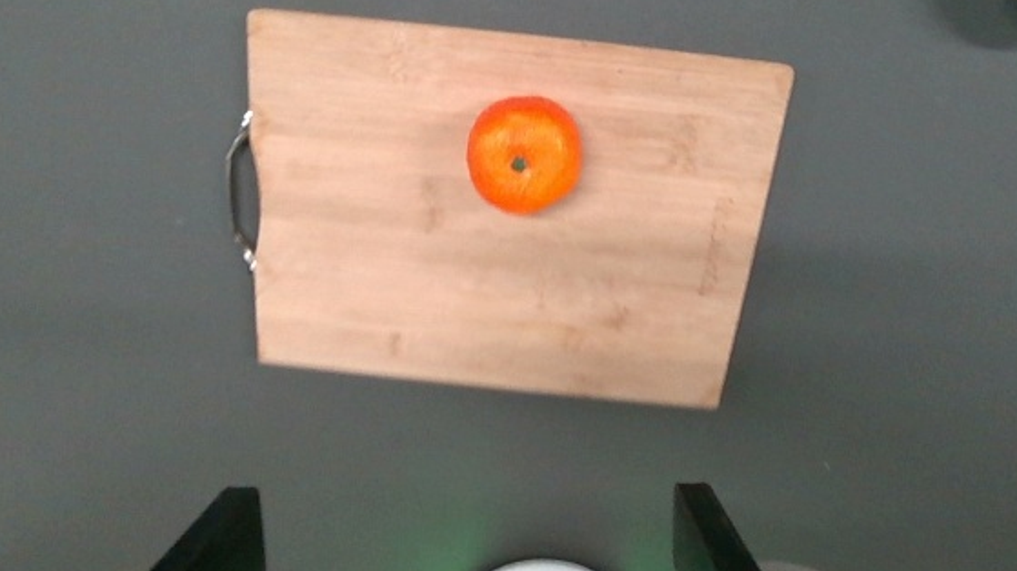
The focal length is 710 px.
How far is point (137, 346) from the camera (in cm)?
51.1
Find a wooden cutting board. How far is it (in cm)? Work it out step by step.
Pixel: (510, 284)
Endpoints: (258, 185), (756, 236)
Size in pixels = √((756 - 258)² + (236 - 185)²) = 501 px
True size ≈ 32.6 cm
Depth = focal length × true size / size in pixels = 710 × 32.6 / 501 = 46.2 cm
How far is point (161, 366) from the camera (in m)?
0.516
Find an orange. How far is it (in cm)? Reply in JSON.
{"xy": [526, 155], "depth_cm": 39.0}
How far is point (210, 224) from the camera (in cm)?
47.8
